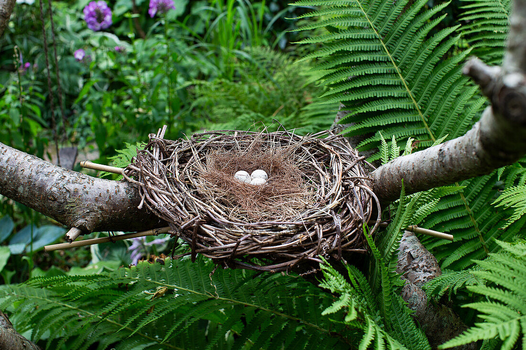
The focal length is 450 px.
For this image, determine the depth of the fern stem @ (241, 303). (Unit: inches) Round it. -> 35
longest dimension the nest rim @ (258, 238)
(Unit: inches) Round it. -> 18
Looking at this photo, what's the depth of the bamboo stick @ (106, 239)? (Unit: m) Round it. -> 0.81
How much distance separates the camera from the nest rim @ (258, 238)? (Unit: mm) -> 744
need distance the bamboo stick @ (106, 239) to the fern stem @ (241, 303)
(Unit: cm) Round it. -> 29
